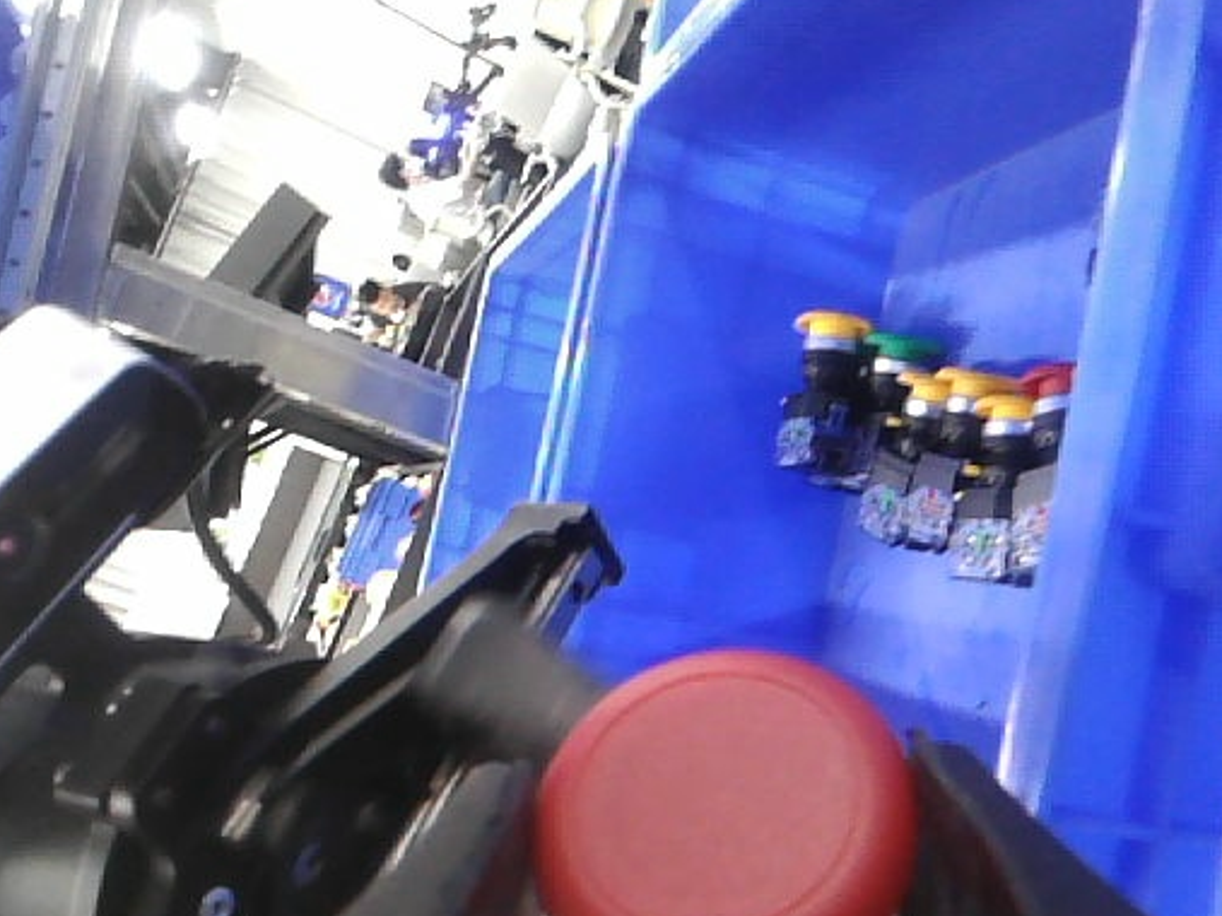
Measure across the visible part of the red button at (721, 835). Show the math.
Actual span ≈ 3.3 cm
Opposite edges: (536, 835), (914, 835)
Apparent span = 914 − 536 = 378 px
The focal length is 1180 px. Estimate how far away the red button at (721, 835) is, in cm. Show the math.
Distance from the camera = focal length × actual span ÷ apparent span = 1180 × 3.3 ÷ 378 = 10.3 cm
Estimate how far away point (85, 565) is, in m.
0.177
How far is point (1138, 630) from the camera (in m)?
0.195
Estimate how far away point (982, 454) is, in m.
0.471
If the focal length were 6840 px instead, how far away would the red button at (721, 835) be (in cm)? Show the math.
Distance from the camera = focal length × actual span ÷ apparent span = 6840 × 3.3 ÷ 378 = 59.7 cm
